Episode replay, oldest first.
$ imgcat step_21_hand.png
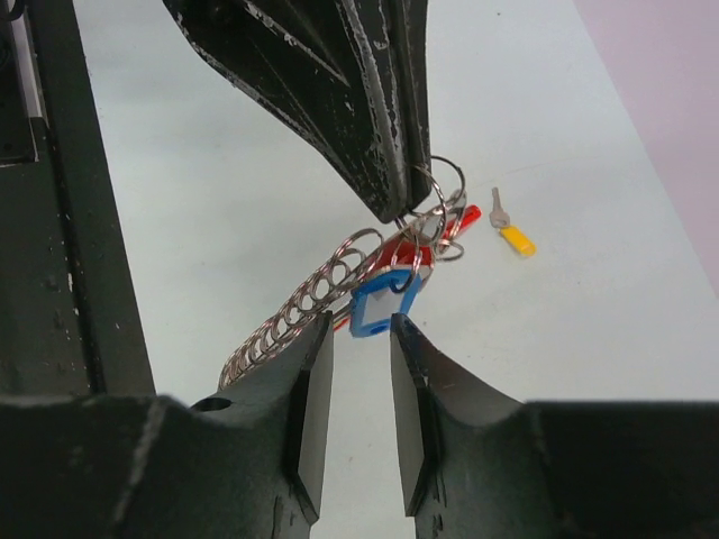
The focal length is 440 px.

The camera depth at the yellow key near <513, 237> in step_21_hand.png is 0.496 m.
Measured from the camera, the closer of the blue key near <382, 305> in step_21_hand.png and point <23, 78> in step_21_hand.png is the blue key near <382, 305> in step_21_hand.png.
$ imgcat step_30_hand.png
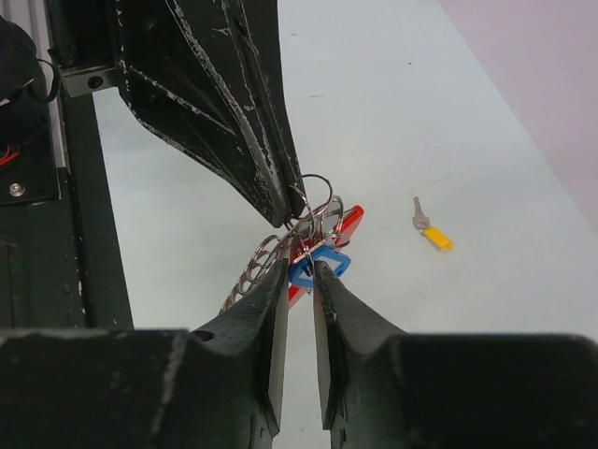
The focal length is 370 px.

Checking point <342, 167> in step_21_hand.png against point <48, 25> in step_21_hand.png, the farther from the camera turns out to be point <48, 25> in step_21_hand.png.
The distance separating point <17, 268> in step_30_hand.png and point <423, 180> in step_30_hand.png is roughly 0.520 m.
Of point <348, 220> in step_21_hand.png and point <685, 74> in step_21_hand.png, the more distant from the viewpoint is point <685, 74> in step_21_hand.png.
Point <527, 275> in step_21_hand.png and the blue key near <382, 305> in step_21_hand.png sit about 0.397 m from each other.
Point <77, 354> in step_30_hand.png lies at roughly 0.033 m from the camera.
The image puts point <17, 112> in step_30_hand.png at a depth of 0.389 m.
